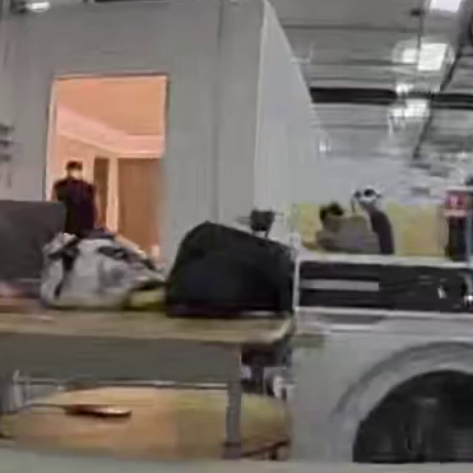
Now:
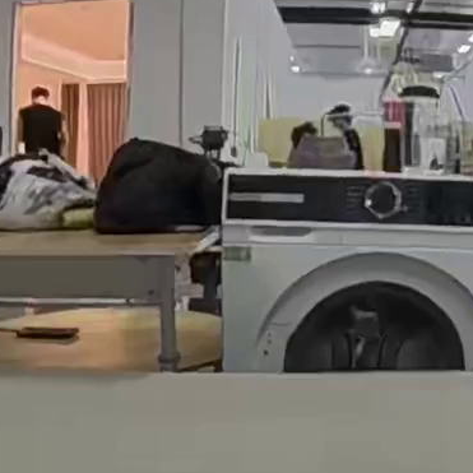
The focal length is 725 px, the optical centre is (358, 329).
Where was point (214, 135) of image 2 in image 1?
[262, 216]
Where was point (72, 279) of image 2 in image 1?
[139, 362]
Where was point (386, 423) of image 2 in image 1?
out of view
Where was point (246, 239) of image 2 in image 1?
[319, 326]
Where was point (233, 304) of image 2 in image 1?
[305, 390]
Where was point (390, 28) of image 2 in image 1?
[417, 109]
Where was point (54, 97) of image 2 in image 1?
[86, 170]
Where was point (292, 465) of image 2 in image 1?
out of view
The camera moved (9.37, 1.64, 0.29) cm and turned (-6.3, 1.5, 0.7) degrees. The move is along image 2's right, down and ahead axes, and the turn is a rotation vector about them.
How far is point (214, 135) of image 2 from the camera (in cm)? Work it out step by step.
Same point in image 1: (262, 216)
Lens distortion: too large to triangulate
Depth ≈ 256.7 cm
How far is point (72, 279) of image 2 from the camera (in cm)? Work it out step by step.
Same point in image 1: (139, 362)
Lens distortion: too large to triangulate
Depth ≈ 124.7 cm
